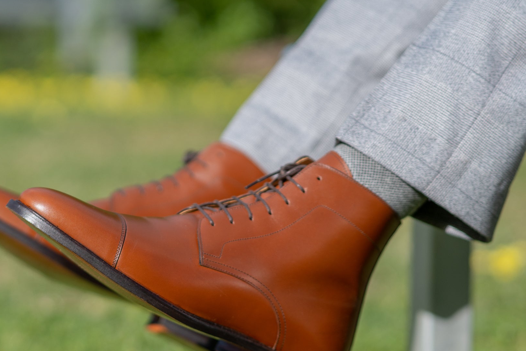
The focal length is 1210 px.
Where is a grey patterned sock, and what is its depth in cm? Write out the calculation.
Location: (381, 181)
Opposite edges: (336, 146), (417, 208)
Span in the image = √((417 − 336)² + (208 − 146)²) = 102 px
Actual span ≈ 8.4 cm
Depth = focal length × actual span / span in the image = 1210 × 8.4 / 102 = 99.6 cm
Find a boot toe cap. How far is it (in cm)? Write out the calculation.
Location: (79, 221)
Opposite edges: (25, 191), (122, 244)
Span in the image = √((122 − 25)² + (244 − 191)²) = 111 px
Actual span ≈ 8.8 cm
Depth = focal length × actual span / span in the image = 1210 × 8.8 / 111 = 95.9 cm
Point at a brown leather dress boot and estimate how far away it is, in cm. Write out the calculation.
Location: (242, 265)
Opposite edges: (8, 203), (365, 284)
Span in the image = √((365 − 8)² + (284 − 203)²) = 366 px
Actual span ≈ 30.6 cm
Depth = focal length × actual span / span in the image = 1210 × 30.6 / 366 = 101.2 cm
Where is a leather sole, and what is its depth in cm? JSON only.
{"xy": [224, 337], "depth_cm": 99.9}
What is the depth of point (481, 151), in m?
0.986
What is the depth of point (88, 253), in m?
0.954
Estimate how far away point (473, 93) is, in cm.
97.8
